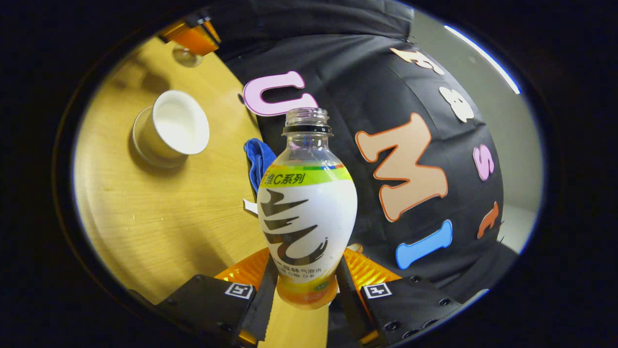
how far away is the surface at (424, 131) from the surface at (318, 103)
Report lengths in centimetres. 46.3 cm
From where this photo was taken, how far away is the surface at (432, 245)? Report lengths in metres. 0.455 m
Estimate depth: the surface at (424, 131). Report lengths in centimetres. 46.8 cm
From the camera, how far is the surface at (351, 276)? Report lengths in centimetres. 7.6 cm
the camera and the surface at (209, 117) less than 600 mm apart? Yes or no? Yes
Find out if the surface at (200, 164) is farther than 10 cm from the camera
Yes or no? Yes
